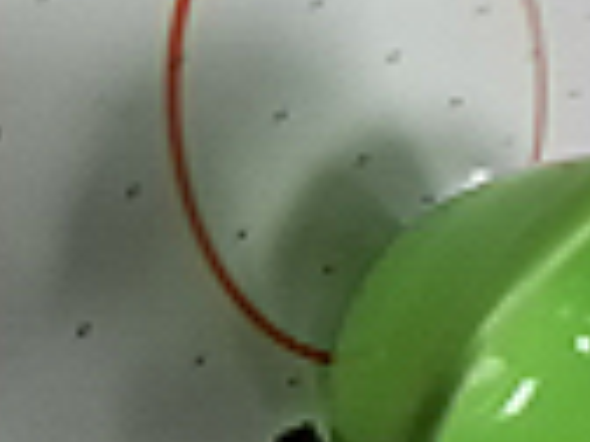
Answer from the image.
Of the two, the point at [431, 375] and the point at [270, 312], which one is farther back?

The point at [270, 312]

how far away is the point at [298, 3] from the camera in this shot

135 millimetres

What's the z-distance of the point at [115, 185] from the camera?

114 millimetres

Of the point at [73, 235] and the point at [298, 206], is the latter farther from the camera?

Yes

